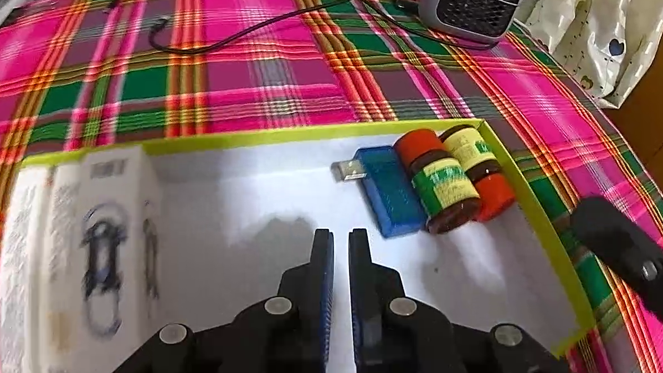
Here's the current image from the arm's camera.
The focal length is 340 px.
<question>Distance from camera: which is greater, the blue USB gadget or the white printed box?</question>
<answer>The blue USB gadget</answer>
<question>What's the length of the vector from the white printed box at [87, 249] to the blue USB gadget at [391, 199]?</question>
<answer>5.7 inches</answer>
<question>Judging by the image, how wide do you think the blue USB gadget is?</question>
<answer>1.0 inches</answer>
